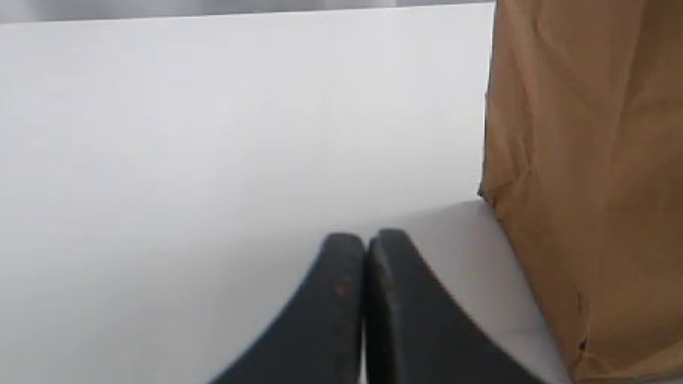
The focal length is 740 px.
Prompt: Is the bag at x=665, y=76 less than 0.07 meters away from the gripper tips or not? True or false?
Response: False

